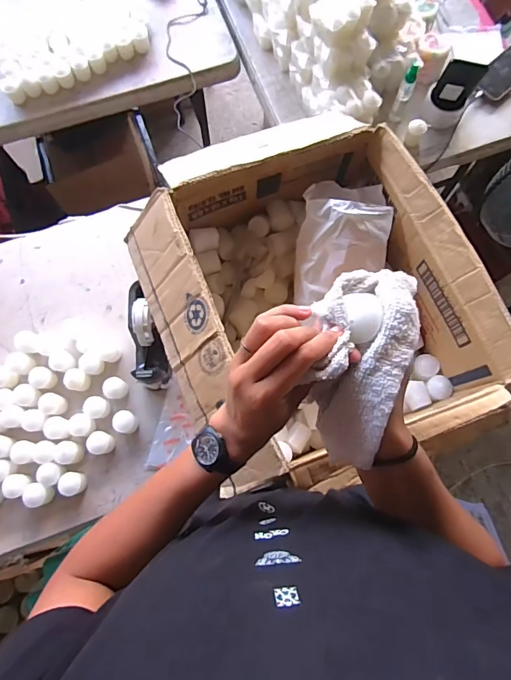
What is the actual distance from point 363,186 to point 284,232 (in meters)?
0.14

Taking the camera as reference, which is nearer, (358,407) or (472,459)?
(358,407)

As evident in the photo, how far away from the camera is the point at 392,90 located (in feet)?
3.13

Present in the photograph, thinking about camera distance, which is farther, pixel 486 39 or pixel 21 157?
pixel 21 157

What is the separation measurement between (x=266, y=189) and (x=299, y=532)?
1.684ft

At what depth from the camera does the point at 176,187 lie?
563 mm

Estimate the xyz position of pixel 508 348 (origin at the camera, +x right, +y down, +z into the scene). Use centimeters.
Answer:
(32.6, 1.1, 53.2)

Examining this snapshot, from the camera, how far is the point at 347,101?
860 millimetres

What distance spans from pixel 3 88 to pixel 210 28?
510 mm

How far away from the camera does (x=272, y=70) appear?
100.1cm

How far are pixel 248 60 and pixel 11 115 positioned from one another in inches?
22.71

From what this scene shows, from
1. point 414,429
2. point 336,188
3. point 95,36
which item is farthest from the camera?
point 95,36

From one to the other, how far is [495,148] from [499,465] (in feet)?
3.54

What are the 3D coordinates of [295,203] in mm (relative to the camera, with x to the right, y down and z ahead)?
(69, -233, 708)

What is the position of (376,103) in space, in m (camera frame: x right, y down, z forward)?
(0.252, -0.493, 0.865)

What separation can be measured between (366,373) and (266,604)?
0.543 feet

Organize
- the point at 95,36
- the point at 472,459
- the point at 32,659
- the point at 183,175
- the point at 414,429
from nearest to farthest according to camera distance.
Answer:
1. the point at 32,659
2. the point at 414,429
3. the point at 183,175
4. the point at 95,36
5. the point at 472,459

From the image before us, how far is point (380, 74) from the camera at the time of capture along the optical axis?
2.940 feet

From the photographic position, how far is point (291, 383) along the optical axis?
29.8cm

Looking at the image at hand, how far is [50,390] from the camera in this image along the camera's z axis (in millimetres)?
790

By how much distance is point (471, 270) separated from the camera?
555mm

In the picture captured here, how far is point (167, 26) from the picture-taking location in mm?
1032

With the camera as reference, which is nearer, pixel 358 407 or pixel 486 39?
pixel 358 407
